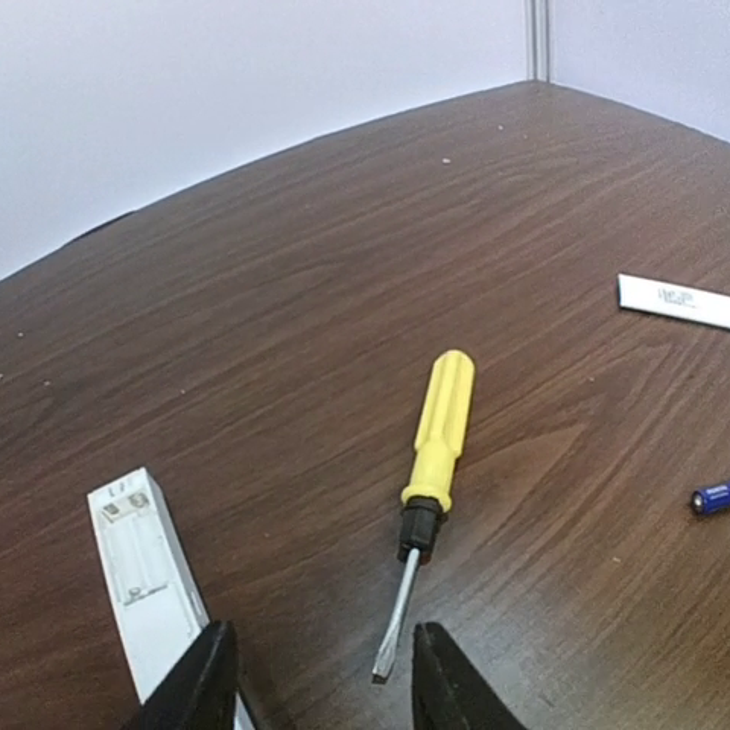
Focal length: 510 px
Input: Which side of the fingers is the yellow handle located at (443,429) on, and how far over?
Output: 1.9 inches right, roughly.
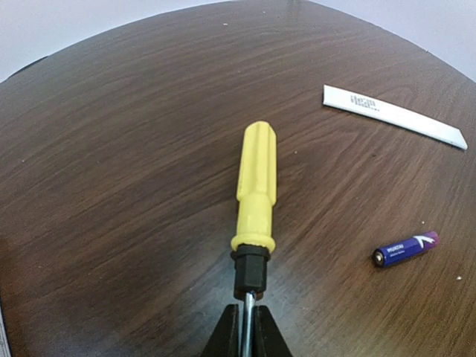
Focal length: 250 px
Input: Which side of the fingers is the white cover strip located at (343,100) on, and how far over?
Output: 3.1 inches right, roughly.
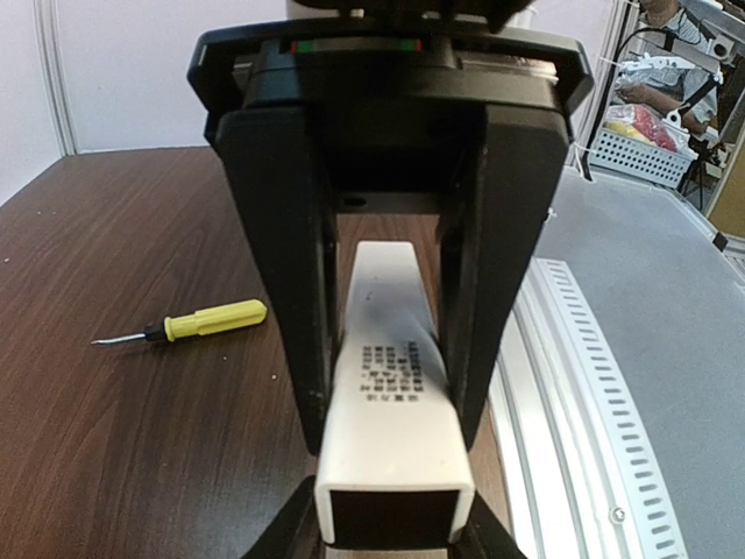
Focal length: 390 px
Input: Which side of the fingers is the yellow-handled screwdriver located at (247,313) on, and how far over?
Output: 4.2 inches left, roughly.
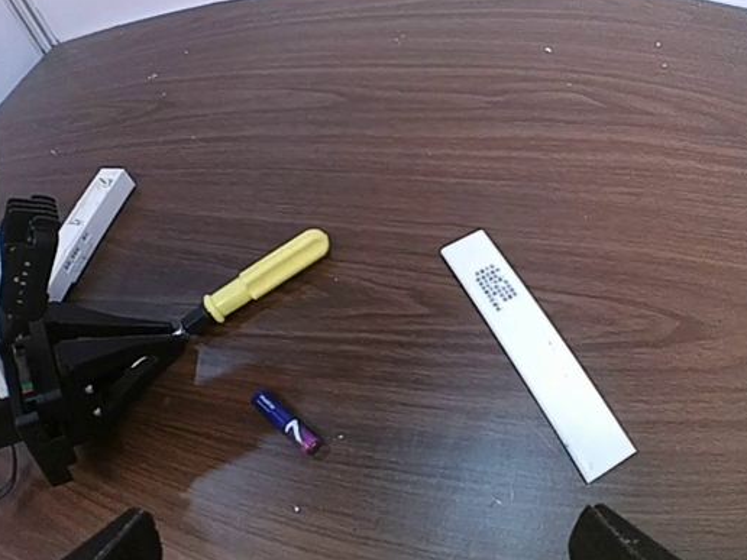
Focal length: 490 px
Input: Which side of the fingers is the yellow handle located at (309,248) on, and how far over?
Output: 1.2 inches left, roughly.
